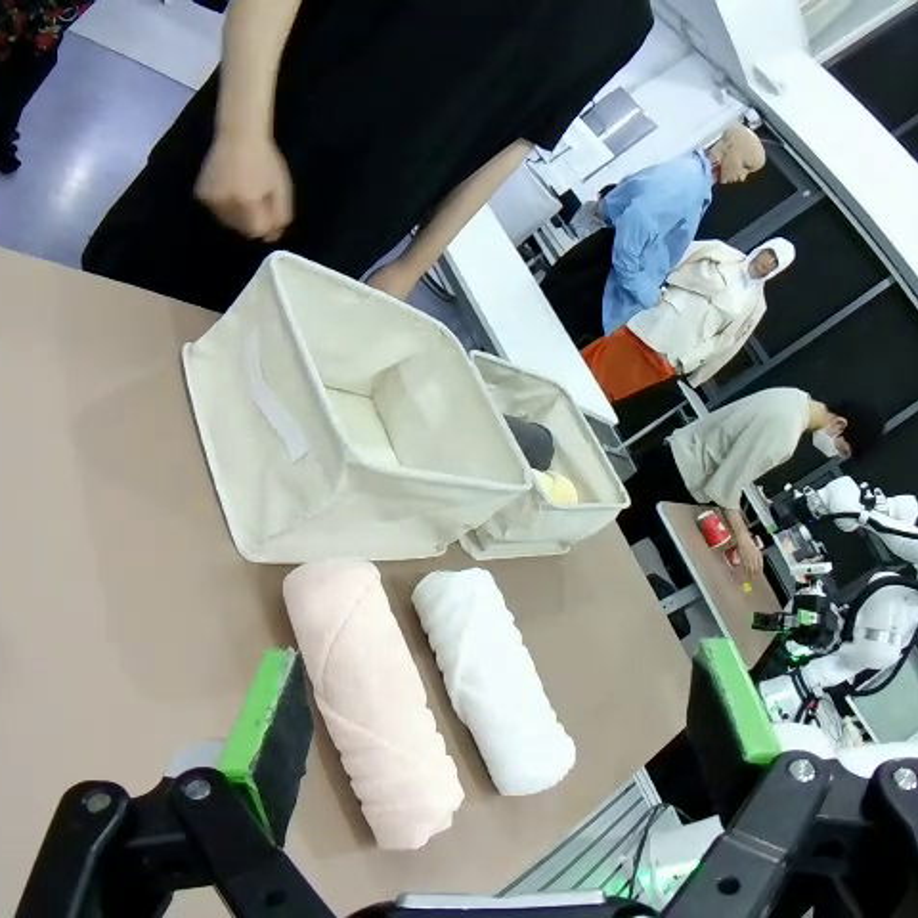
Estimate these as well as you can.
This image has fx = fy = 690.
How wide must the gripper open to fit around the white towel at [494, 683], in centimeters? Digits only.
7.7
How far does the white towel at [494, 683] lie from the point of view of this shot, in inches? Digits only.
22.7
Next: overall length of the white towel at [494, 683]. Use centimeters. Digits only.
21.1
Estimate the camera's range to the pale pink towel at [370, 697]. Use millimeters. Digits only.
452
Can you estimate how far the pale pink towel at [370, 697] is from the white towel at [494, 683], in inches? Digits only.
6.0
